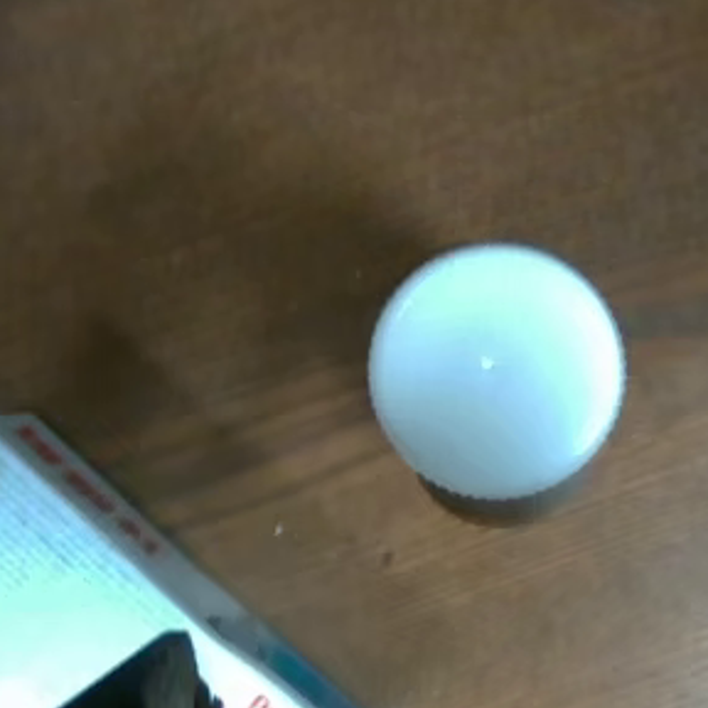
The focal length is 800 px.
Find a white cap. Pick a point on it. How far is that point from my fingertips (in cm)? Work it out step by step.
Where the fingertips would meet: at (445, 676), depth ≈ 9.5 cm
White cap: at (495, 360), depth ≈ 9.4 cm
Ahead = object depth − fingertip depth = 9.4 − 9.5 = -0.1 cm
Right of the fingertips ≈ 0.6 cm
Down from the fingertips ≈ -3.8 cm
Straight-line distance = √(ahead² + right² + down²) = √((-0.1)² + 0.6² + (-3.8)²) = 3.8 cm
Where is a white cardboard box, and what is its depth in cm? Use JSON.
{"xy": [15, 578], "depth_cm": 17.8}
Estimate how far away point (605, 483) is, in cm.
20.0
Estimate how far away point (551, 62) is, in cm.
20.3
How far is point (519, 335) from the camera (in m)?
0.09
